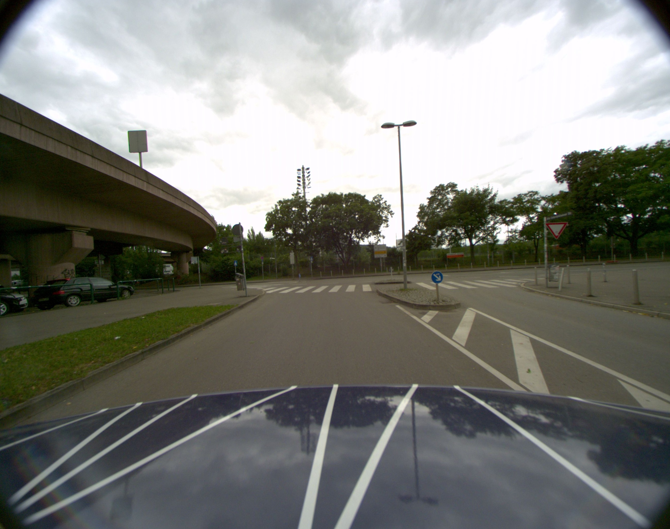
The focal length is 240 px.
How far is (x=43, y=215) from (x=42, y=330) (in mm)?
12264

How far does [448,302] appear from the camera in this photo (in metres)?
8.04

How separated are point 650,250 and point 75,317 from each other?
211 feet

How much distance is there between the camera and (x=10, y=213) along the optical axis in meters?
12.0

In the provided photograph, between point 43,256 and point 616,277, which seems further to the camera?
point 43,256

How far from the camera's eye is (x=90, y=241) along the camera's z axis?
1630 centimetres

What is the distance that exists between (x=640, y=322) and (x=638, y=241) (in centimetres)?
5326

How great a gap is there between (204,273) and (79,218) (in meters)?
29.7

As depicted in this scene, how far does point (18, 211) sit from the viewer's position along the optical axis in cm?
1234

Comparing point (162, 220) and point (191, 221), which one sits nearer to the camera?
point (162, 220)

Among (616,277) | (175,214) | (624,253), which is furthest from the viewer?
(624,253)

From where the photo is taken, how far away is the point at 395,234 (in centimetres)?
4531

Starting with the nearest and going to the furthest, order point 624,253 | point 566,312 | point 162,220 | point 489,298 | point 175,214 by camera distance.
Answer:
1. point 566,312
2. point 489,298
3. point 175,214
4. point 162,220
5. point 624,253

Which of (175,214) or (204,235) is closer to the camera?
(175,214)

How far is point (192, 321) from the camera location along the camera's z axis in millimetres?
6696

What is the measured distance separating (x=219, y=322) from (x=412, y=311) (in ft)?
19.7

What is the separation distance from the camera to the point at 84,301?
36.4 ft

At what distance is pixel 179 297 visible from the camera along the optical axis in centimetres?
1319

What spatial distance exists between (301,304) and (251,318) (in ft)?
8.63

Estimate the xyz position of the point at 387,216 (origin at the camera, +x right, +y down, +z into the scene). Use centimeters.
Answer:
(867, -864, 4019)

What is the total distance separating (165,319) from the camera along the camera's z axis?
716cm

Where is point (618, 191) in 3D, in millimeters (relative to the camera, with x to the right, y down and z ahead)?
(35771, -9555, 29797)

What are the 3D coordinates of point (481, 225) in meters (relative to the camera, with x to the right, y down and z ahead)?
(21.61, -6.24, 34.93)
